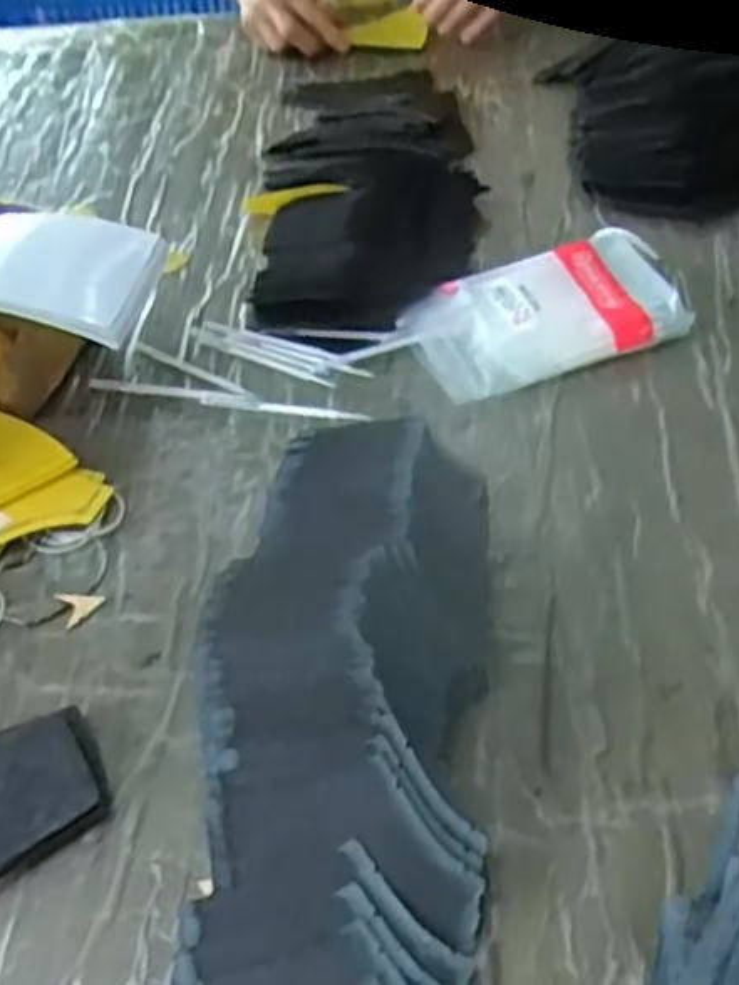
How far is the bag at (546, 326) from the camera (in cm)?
65.8
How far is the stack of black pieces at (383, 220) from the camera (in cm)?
79.5
